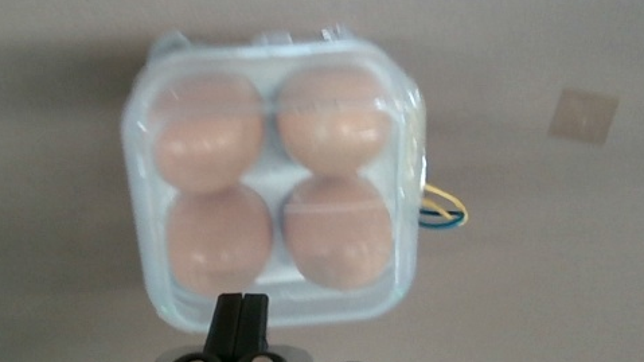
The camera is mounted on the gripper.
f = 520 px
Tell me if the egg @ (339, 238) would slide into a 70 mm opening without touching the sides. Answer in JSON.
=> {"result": true}
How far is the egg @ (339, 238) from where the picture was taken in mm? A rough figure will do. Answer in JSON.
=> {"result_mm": 189}
